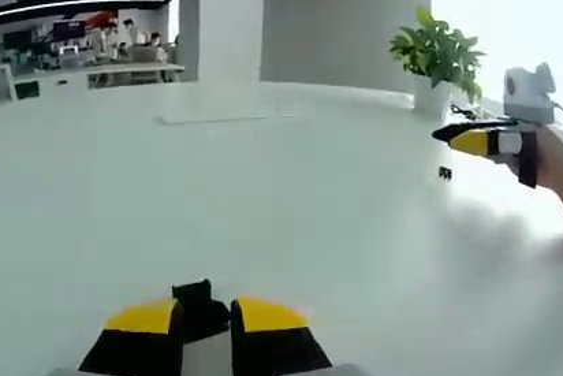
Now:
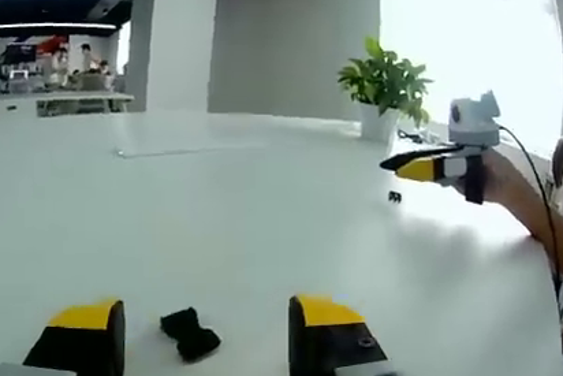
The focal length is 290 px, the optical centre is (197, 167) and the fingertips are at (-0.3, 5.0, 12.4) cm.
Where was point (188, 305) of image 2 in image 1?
[204, 278]
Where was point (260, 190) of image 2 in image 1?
[303, 160]
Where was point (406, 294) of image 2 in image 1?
[445, 285]
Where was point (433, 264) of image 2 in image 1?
[476, 254]
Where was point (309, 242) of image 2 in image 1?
[349, 219]
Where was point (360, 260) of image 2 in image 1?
[400, 243]
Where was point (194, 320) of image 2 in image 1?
[208, 292]
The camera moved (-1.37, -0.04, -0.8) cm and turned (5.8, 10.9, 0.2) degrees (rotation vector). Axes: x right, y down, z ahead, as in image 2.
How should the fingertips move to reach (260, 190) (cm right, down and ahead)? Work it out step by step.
Same point in image 1: (303, 160)
Lens distortion: too large to triangulate
Estimated depth ~ 33.4 cm
Right of the camera = (x - centre x) * depth / focal length = (260 - 197) * 33.4 / 290 = 7.3 cm
Down from the camera = (y - centre y) * depth / focal length = (190 - 167) * 33.4 / 290 = 2.6 cm
From the fingertips = (right, down, depth) - fingertips = (7.3, 2.6, 33.4) - (-0.3, 5.0, 12.4) = (7.6, -2.4, 21.0) cm
Between the fingers? no
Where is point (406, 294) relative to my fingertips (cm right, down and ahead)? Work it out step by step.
Same point in image 1: (445, 285)
Lens distortion: too large to triangulate
Estimated depth ~ 14.9 cm
Right of the camera ~ 14.6 cm
Down from the camera ~ 8.8 cm
From the fingertips = (right, down, depth) - fingertips = (14.6, 8.8, 14.9) - (-0.3, 5.0, 12.4) = (14.9, 3.8, 2.5) cm
Between the fingers? no
